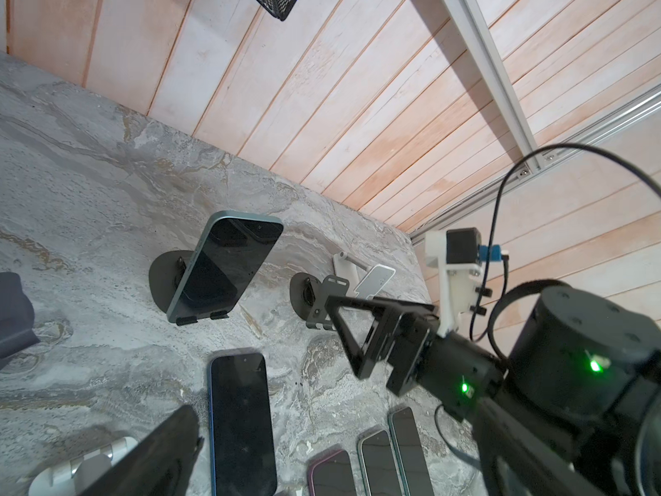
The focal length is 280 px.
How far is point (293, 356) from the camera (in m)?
0.410
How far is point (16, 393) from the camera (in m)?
0.218
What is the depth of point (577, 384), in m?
0.164
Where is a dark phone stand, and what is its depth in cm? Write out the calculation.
Pixel: (167, 269)
Opposite edges: (153, 300), (175, 250)
Size in the image = sqrt((175 - 153)^2 + (300 - 250)^2) = 55 px
Physical size ≈ 6.2 cm
Distance from the camera = focal length * physical size / size in the image = 280 * 6.2 / 55 = 31.6 cm
